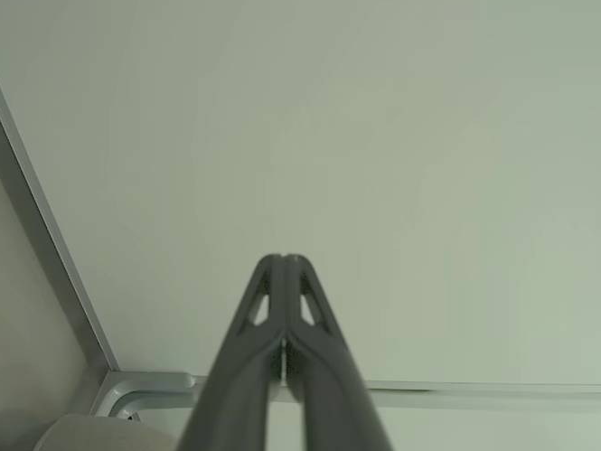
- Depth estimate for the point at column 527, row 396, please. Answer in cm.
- The scene depth at the point at column 527, row 396 is 85.5 cm.
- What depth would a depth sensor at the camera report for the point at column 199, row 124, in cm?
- Along the camera's viewing axis, the point at column 199, row 124 is 59.4 cm out.
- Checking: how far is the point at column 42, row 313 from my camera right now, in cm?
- Judging by eye, the point at column 42, row 313 is 76.5 cm from the camera.
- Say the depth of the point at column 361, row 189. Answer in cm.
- The camera is separated from the point at column 361, row 189 by 63.9 cm.
